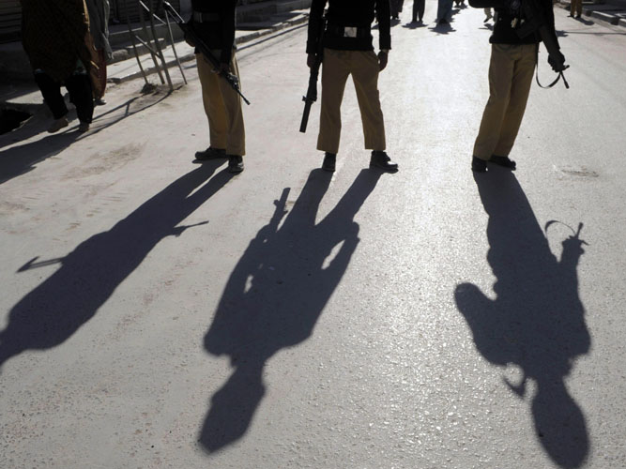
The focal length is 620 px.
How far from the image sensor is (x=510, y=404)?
255cm

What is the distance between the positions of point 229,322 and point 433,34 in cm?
1314

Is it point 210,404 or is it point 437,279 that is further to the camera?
point 437,279

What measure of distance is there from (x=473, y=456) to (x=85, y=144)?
202 inches

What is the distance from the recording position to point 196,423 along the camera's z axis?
2.45 meters

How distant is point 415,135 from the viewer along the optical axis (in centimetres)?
624

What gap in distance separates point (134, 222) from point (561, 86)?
21.1 feet

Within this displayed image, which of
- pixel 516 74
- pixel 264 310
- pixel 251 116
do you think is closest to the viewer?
pixel 264 310

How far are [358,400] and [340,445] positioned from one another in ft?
0.89

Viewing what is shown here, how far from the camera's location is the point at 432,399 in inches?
102

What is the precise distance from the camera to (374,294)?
3.39m

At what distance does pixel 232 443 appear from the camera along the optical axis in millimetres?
2351

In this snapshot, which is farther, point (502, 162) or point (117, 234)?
point (502, 162)

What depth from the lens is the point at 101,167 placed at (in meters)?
5.48

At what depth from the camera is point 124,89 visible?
29.2 ft

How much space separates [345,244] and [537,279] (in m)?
1.14

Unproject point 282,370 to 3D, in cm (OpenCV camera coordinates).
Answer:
(-14, 60, 276)

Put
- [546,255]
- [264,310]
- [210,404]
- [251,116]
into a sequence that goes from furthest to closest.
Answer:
[251,116], [546,255], [264,310], [210,404]

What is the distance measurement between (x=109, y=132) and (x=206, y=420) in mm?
4881

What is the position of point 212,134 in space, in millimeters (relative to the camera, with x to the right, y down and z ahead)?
(-905, -900, 5600)

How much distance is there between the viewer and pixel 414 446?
2.34 m

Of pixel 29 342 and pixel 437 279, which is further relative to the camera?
pixel 437 279

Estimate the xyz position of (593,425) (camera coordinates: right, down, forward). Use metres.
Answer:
(1.08, 0.74, 2.44)
